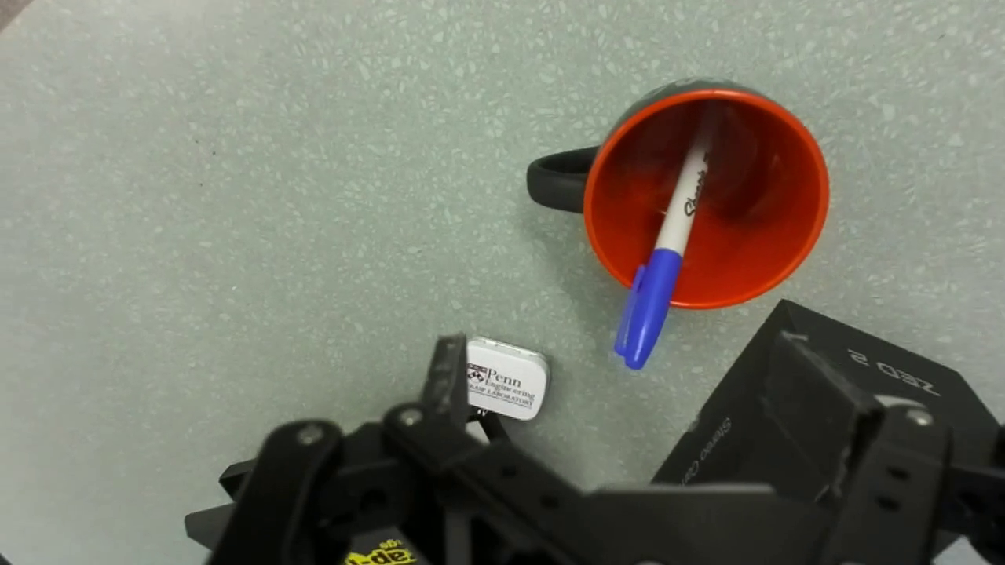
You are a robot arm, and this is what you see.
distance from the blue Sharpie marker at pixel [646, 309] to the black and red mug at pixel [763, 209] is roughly 3.0 inches
